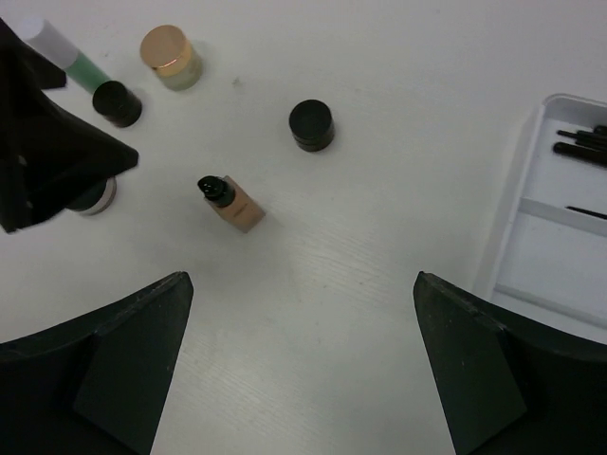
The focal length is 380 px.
Suppose a check flags an error unless the tan bottle at pixel <232, 204> sits left of the gripper from the camera's view. Would the check pass? -> yes
Is there more horizontal room between the white compartmented plastic tray at pixel <542, 270> and the left edge of the photo than between it and the right edge? -> yes
If only the gripper can be moved, which way, left or right, should it go in the camera image to line up with the tan bottle at pixel <232, 204>? -> left
On a centred gripper, which side is a bumper pad against the white compartmented plastic tray at pixel <542, 270> least needed, right or left? -> left
